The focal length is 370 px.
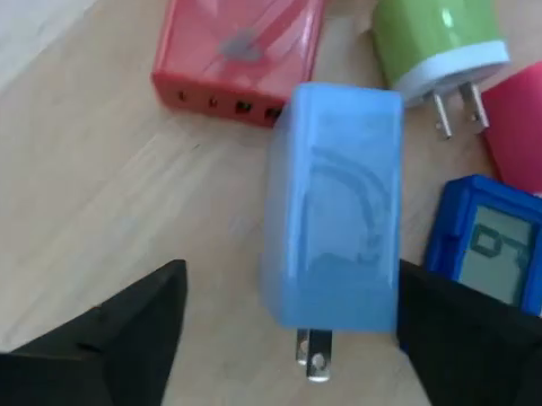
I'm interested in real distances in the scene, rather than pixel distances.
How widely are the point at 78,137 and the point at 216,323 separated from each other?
7.9 centimetres

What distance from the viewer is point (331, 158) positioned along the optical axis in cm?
8.3

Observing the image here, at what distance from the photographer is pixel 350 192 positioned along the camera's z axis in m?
0.083

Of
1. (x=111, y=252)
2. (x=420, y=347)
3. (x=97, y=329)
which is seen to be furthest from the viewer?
(x=111, y=252)

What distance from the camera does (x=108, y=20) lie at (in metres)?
0.127

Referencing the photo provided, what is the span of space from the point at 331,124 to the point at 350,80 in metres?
0.064

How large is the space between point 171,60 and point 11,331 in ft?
0.324

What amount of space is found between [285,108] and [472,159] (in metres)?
0.084

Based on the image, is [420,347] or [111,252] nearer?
[420,347]

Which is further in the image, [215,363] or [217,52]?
[215,363]

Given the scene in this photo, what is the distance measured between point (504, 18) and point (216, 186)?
0.134 meters

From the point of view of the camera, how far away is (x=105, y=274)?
0.118m

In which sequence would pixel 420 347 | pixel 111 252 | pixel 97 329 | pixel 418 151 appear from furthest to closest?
pixel 418 151
pixel 111 252
pixel 420 347
pixel 97 329

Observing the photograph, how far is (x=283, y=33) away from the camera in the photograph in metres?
0.103

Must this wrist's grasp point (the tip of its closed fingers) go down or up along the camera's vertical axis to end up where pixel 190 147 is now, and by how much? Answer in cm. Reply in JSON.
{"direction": "up", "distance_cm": 4.0}

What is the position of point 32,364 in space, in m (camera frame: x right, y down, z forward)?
(-0.029, 0.019, 0.042)

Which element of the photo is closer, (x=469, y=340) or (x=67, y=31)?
(x=469, y=340)

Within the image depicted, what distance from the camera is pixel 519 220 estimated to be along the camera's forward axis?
0.405ft

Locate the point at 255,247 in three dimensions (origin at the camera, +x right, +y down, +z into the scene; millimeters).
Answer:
(-6, 15, 127)

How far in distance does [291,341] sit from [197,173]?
0.066 m

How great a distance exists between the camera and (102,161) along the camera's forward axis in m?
0.121

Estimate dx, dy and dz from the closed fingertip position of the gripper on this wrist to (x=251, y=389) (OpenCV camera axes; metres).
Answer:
(-0.010, 0.043, 0.012)

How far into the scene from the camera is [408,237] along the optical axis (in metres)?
0.135

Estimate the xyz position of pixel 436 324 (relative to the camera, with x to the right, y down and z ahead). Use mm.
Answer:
(36, 27, 82)

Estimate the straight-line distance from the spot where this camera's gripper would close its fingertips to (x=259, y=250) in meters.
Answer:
0.019

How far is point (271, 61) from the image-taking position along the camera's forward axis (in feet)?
0.334

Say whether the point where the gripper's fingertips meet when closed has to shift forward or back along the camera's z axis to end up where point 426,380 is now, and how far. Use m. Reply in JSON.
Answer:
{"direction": "back", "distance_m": 0.023}
